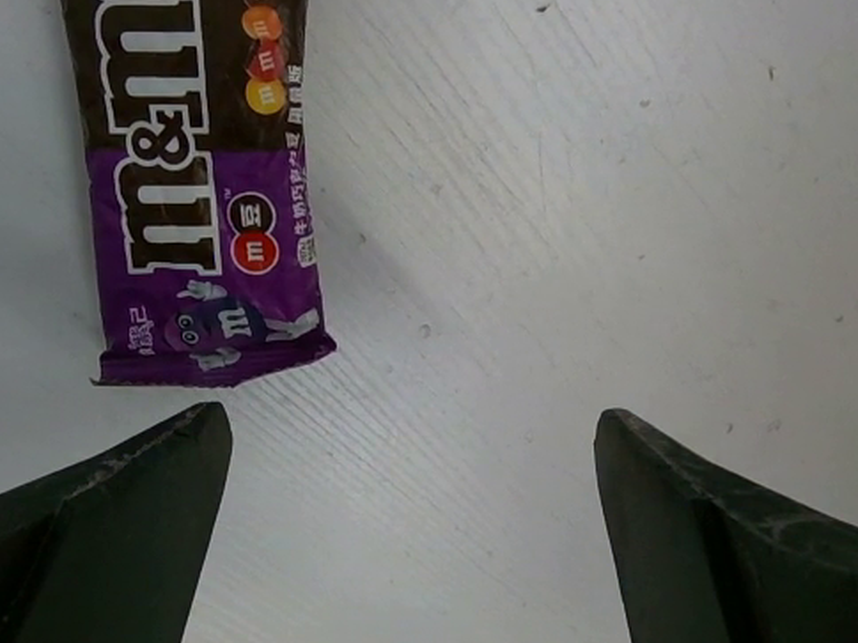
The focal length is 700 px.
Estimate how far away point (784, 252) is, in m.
0.234
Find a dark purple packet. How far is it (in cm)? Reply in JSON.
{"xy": [185, 4], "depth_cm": 15.3}
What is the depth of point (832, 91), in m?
0.217
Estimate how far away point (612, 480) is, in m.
0.134
